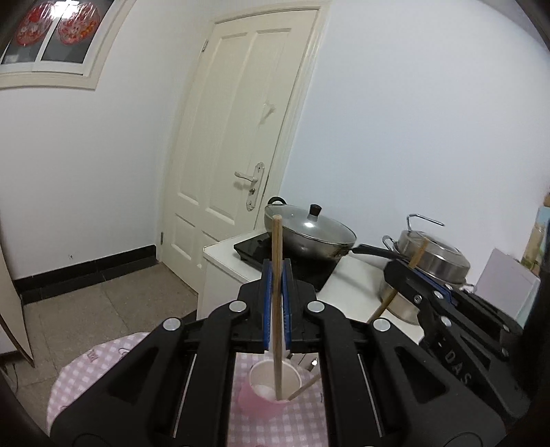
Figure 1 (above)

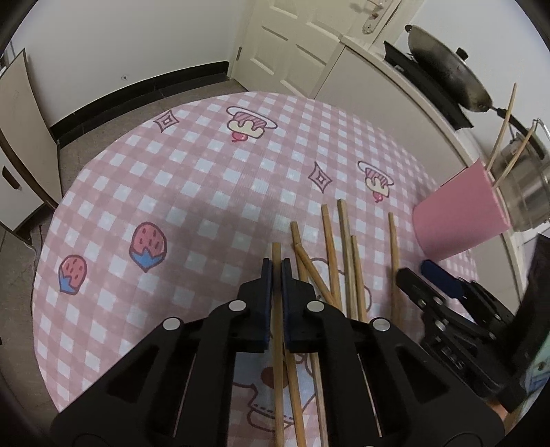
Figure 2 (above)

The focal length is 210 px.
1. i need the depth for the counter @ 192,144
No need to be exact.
162 mm
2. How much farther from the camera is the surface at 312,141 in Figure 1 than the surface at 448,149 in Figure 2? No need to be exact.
590 mm
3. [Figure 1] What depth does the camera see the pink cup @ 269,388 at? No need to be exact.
279 mm
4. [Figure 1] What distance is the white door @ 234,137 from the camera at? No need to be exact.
1101 mm
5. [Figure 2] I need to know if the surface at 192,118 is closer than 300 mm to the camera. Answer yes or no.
yes
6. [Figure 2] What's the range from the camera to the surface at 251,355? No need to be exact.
109 mm
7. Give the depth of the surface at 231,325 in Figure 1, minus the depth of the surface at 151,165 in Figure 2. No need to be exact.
-74 mm
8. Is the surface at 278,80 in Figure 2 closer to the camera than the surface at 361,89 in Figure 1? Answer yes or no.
no
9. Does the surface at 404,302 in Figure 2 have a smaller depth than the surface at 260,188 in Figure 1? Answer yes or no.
yes
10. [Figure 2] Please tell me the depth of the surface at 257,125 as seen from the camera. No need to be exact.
196 mm
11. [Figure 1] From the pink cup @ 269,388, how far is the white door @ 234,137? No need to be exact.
1111 mm
